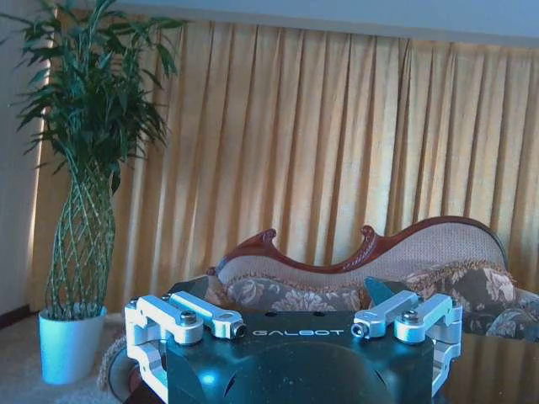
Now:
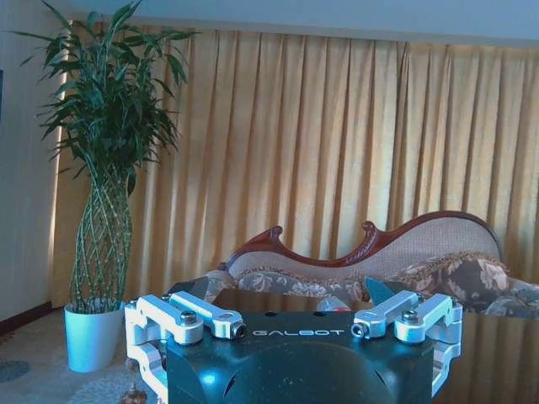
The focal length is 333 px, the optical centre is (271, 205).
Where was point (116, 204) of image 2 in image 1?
[98, 203]
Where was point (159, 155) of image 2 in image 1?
[147, 151]
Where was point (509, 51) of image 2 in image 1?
[514, 51]
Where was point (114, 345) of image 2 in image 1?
[92, 354]
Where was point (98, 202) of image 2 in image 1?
[79, 200]
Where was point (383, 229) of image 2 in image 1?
[382, 234]
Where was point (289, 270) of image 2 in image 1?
[282, 277]
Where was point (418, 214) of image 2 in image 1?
[419, 219]
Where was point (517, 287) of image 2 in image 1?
[525, 299]
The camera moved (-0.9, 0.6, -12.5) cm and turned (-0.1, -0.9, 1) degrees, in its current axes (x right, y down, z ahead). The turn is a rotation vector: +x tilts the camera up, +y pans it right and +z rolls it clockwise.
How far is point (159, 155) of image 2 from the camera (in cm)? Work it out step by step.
In image 1: (147, 151)
Lens distortion: small
Corrected for the turn = (147, 151) rotated by (0.1, 0.9, -1) degrees = (152, 153)
Parallax in x = 152 - 159 = -7 px, too small to triangulate
Depth ≈ 263.6 cm
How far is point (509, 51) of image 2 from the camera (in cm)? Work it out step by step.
In image 1: (514, 51)
Lens distortion: small
Corrected for the turn = (514, 51) rotated by (0.1, 0.9, -1) degrees = (520, 44)
Parallax in x = 520 - 509 = 11 px
Pixels from centre = 520 - 271 = 249 px
Depth = (focal length * move right - pixels from centre * move ahead) / parallax = (333 * (-0.9) - 249 * (-12.5)) / 11 = (-299.7 - (-3112.5)) / 11 = 2812.8 / 11 = 255.7 cm
